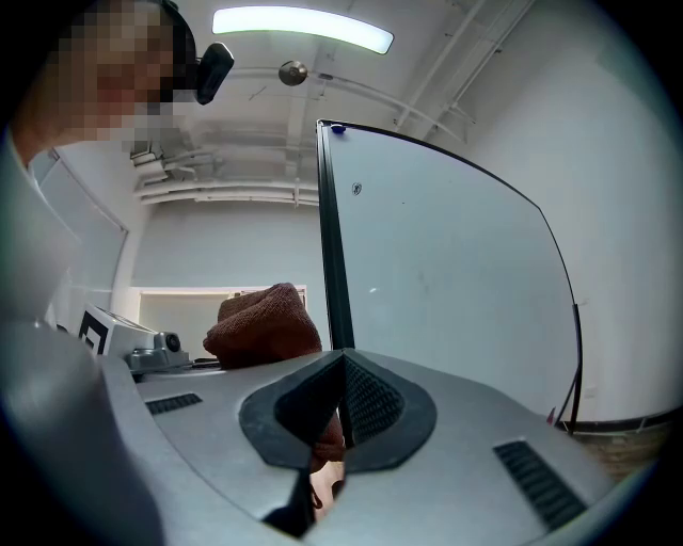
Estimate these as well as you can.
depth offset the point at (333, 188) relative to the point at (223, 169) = -1.24 m
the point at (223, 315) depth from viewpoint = 0.12 m
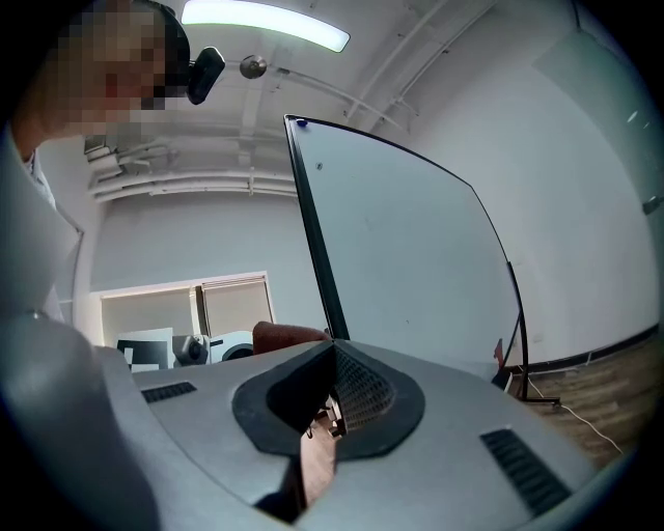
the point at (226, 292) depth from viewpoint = 1.51 m
